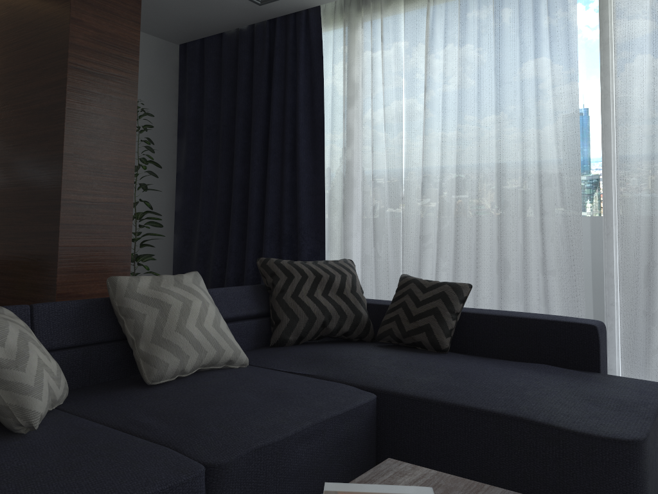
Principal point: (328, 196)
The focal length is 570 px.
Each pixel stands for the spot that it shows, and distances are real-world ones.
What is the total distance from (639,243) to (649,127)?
60 cm

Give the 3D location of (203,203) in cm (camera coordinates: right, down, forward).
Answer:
(-105, 6, 474)

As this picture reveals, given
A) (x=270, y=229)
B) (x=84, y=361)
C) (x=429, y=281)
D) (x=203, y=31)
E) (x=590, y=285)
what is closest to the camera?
(x=84, y=361)

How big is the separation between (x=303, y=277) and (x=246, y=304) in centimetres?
33

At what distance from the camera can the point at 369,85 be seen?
401 cm

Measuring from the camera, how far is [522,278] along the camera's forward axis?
328 centimetres

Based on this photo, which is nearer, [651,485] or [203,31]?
[651,485]

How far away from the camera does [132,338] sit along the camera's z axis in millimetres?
2080

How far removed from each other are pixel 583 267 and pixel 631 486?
5.67 ft

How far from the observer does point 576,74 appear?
3.19 metres

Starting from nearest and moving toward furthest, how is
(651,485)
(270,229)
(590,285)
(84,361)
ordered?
1. (651,485)
2. (84,361)
3. (590,285)
4. (270,229)

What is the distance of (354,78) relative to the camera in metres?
4.08

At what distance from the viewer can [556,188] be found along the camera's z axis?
128 inches

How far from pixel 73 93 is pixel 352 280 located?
1845 millimetres

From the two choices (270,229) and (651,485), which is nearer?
(651,485)

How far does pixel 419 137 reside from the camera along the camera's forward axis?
3.77 metres

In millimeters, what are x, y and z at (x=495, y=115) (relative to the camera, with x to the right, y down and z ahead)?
(1004, -488, 3432)

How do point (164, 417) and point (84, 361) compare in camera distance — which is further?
point (84, 361)

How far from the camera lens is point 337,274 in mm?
3053

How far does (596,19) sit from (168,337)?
286 cm

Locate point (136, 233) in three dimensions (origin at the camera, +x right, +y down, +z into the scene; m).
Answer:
(-1.37, 0.26, 4.04)

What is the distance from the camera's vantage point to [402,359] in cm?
242

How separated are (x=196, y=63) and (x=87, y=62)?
1780 mm
